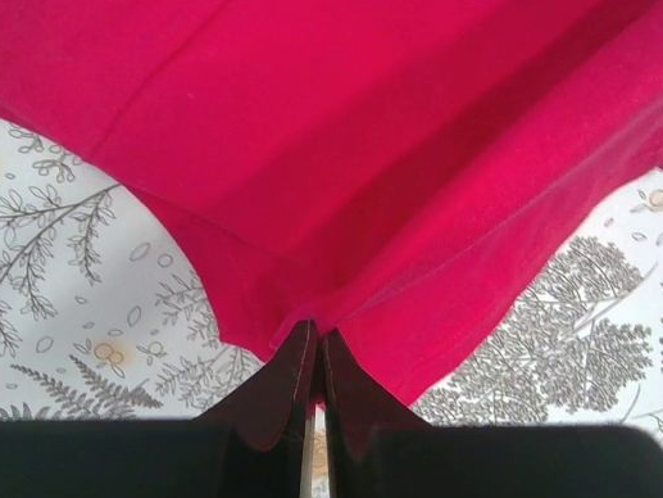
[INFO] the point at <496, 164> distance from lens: 7.2in
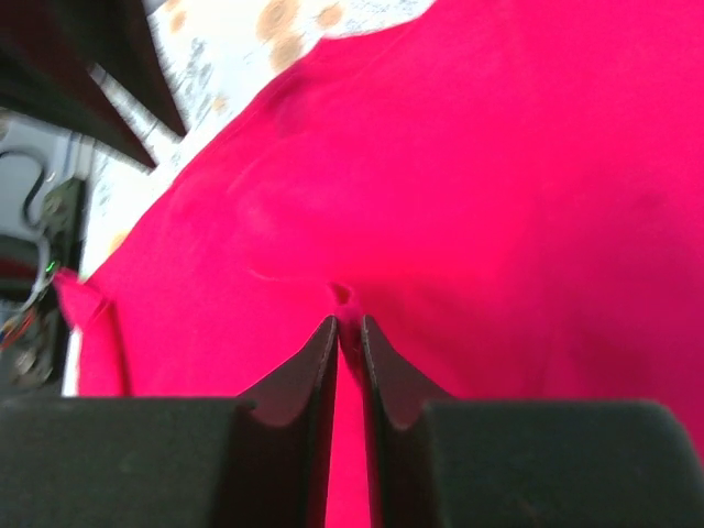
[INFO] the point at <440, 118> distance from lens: 8.3in
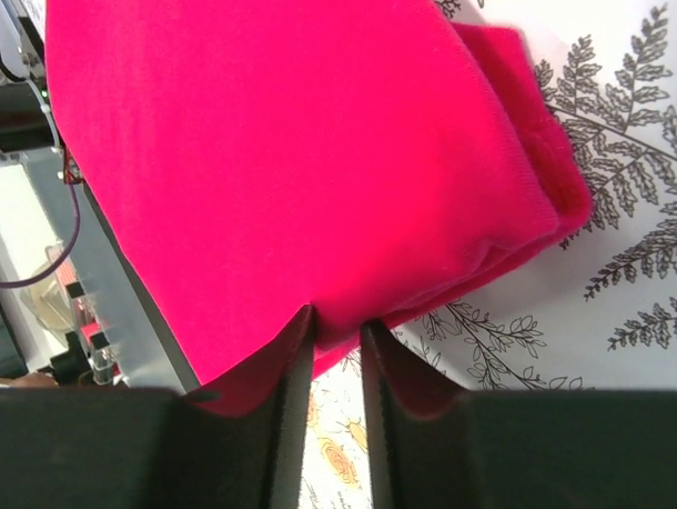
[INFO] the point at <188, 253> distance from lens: 8.0in
